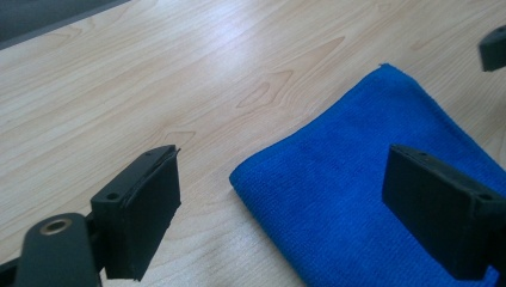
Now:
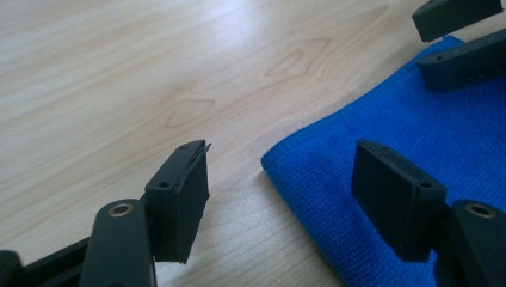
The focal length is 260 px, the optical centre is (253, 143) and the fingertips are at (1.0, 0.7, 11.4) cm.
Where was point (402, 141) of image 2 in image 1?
[349, 155]
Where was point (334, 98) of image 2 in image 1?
[295, 122]
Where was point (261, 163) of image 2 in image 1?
[229, 180]
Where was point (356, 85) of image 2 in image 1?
[314, 109]
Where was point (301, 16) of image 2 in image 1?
[269, 53]
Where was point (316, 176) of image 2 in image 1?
[269, 189]
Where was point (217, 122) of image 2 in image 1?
[198, 149]
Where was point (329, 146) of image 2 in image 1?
[282, 164]
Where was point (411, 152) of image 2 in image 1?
[356, 163]
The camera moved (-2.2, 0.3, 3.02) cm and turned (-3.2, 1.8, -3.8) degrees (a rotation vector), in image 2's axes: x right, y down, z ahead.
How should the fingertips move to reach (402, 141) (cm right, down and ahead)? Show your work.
In image 1: (349, 155)
Lens distortion: small
Corrected for the turn = (349, 155) rotated by (3.2, -1.8, 3.8) degrees = (339, 146)
Shift in x = 339 - 402 = -63 px
Pixels from centre = 339 - 253 = 86 px
Depth = (focal length * move right - pixels from centre * move ahead) / shift = (260 * (-2.2) - 86 * 3.02) / (-63) = (-572 - 259.72) / (-63) = -831.72 / (-63) = 13.2 cm
Right of the camera = (x - centre x) * depth / focal length = (402 - 253) * 13.2 / 260 = 7.6 cm
Down from the camera = (y - centre y) * depth / focal length = (141 - 143) * 13.2 / 260 = -0.1 cm
From the fingertips = (right, down, depth) - fingertips = (7.6, -0.1, 13.2) - (1.0, 0.7, 11.4) = (6.6, -0.8, 1.8) cm
Would the fingertips close on that exact spot? no
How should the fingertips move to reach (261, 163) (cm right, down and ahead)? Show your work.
In image 1: (229, 180)
Lens distortion: small
Corrected for the turn = (229, 180) rotated by (3.2, -1.8, 3.8) degrees = (219, 163)
Shift in x = 219 - 261 = -42 px
Pixels from centre = 219 - 253 = -34 px
Depth = (focal length * move right - pixels from centre * move ahead) / shift = (260 * (-2.2) - (-34) * 3.02) / (-42) = (-572 - (-102.68)) / (-42) = -469.32 / (-42) = 11.2 cm
Right of the camera = (x - centre x) * depth / focal length = (261 - 253) * 11.2 / 260 = 0.3 cm
Down from the camera = (y - centre y) * depth / focal length = (163 - 143) * 11.2 / 260 = 0.9 cm
From the fingertips = (right, down, depth) - fingertips = (0.3, 0.9, 11.2) - (1.0, 0.7, 11.4) = (-0.7, 0.2, -0.2) cm
Would the fingertips close on that exact spot? yes
